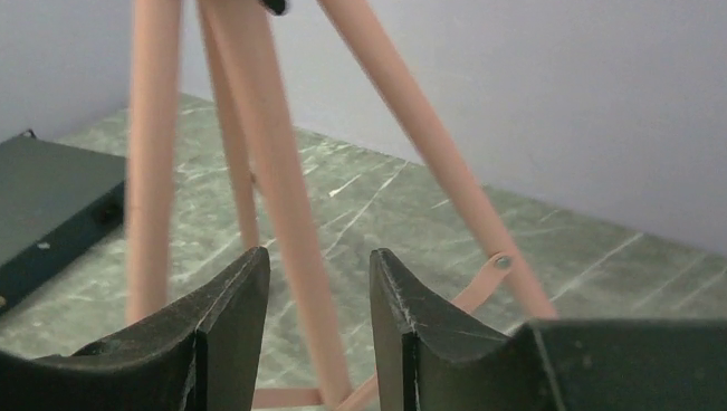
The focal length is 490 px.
How far back from the lens is the spot at (154, 349)?
A) 14 centimetres B) 4 centimetres C) 7 centimetres
C
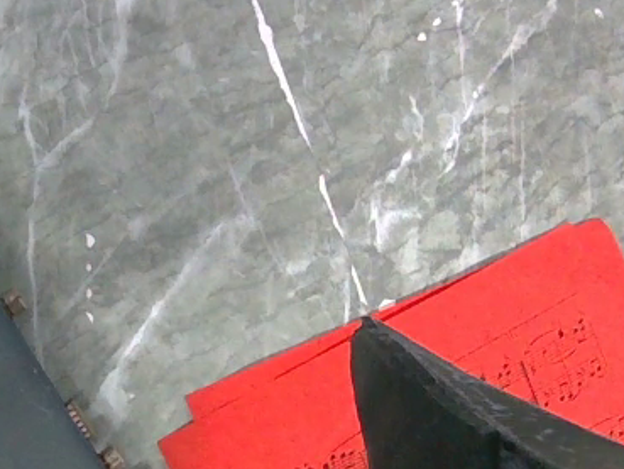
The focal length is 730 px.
How far back from the lens is the spot at (161, 17)?
A) 45 centimetres B) 30 centimetres C) 20 centimetres
B
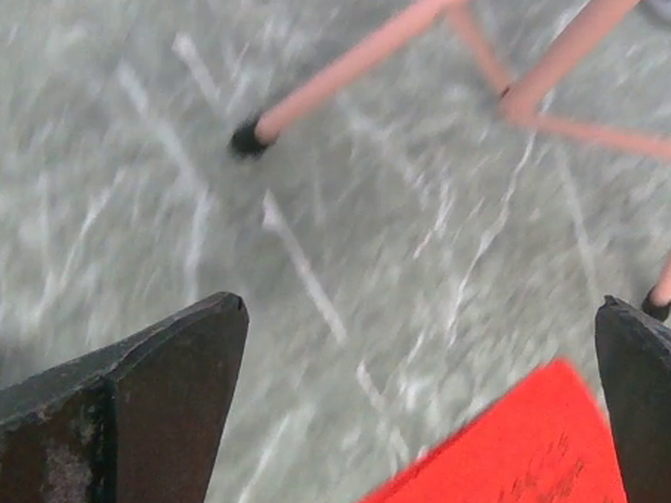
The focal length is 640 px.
How far back from the lens is the spot at (534, 164)?
A) 20 centimetres B) 44 centimetres
B
